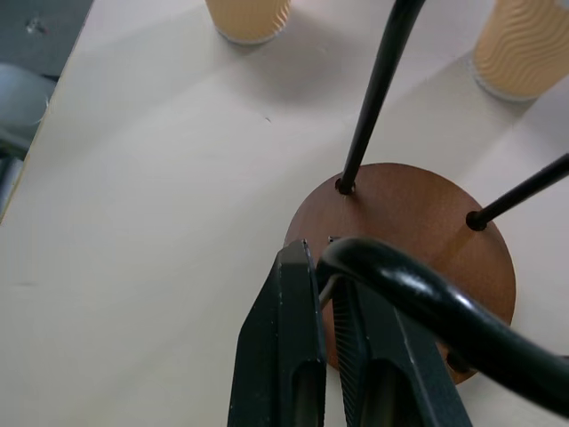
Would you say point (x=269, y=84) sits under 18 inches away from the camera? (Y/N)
Y
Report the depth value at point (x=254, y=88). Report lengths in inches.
8.9
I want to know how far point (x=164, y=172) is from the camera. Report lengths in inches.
8.1
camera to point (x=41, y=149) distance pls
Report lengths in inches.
8.2
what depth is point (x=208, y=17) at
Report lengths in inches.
9.6
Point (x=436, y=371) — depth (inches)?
2.3
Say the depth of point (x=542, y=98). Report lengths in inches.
9.0
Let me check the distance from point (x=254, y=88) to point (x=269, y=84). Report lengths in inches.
0.4
